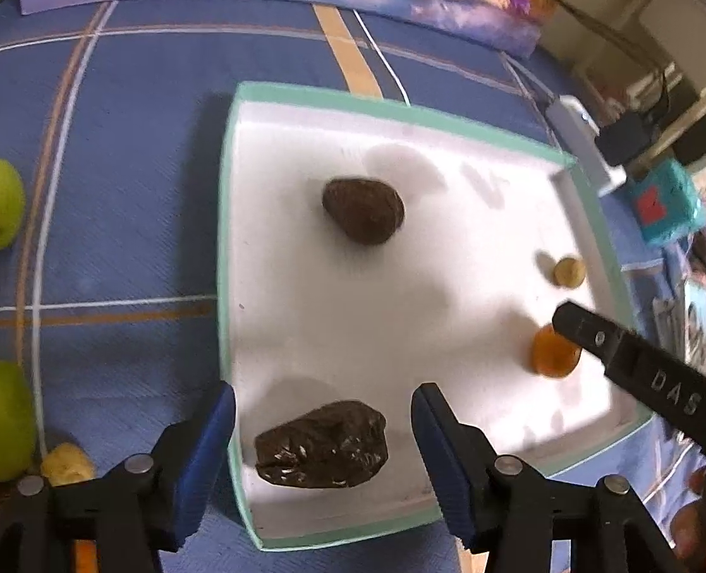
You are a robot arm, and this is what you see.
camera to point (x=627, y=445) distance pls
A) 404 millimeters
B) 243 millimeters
B)
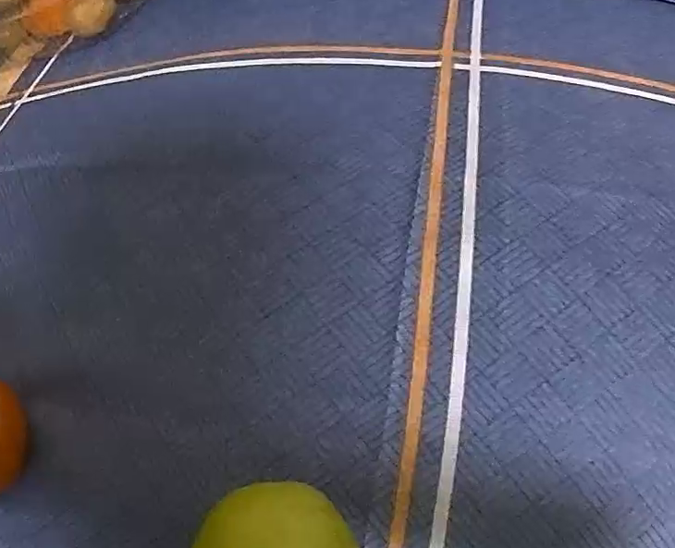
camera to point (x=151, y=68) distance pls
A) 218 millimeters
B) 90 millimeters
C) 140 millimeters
A)
